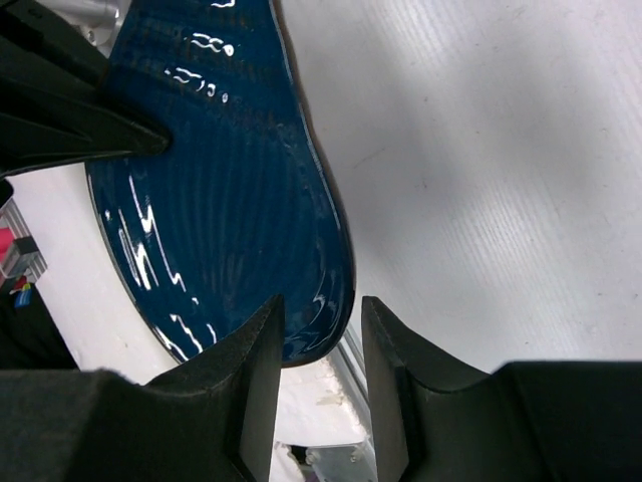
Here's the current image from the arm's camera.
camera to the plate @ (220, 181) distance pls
around 17.3 centimetres
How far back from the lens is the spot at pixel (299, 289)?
around 15.4 centimetres
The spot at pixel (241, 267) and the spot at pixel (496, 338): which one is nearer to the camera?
the spot at pixel (241, 267)
